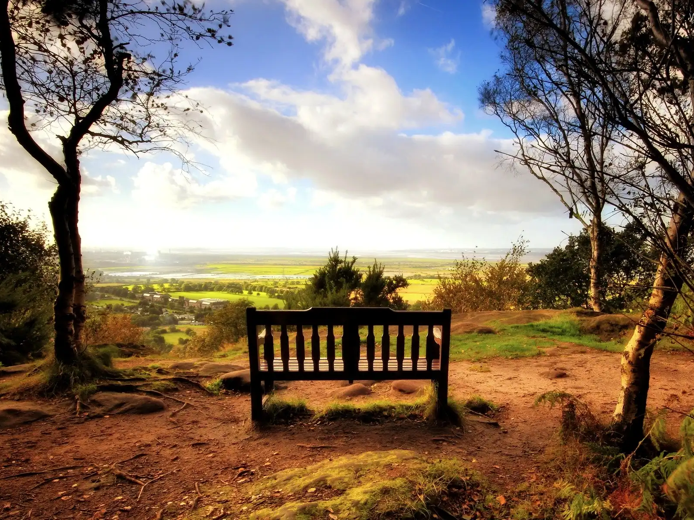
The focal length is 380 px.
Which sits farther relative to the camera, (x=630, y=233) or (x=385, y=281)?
(x=385, y=281)

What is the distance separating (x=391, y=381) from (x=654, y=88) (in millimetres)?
5247

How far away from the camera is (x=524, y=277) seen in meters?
22.0

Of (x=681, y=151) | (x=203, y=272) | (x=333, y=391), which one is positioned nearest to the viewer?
(x=681, y=151)

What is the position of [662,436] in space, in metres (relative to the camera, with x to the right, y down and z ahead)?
(2.55, 1.43, 3.09)

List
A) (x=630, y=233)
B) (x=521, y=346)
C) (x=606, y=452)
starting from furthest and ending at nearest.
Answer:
(x=521, y=346), (x=606, y=452), (x=630, y=233)

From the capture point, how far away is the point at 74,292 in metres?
5.77

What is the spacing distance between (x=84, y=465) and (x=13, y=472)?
525mm

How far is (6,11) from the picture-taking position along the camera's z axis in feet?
15.8

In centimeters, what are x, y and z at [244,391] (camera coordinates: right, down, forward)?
(-162, 209, 595)

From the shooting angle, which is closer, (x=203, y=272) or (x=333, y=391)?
(x=333, y=391)

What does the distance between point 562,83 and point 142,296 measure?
36.8 meters

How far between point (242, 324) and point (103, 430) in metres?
19.7

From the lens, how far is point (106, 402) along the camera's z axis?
16.1ft

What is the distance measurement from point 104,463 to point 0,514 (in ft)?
2.77

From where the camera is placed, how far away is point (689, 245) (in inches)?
96.1

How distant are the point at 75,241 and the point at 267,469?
492 cm

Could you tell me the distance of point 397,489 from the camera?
2.39 m

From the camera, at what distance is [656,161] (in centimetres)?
210

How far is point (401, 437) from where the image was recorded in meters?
4.00

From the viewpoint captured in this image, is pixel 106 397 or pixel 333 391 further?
pixel 333 391

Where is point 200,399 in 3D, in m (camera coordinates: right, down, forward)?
(-2.15, 2.05, 5.53)

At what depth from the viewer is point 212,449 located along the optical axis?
392cm
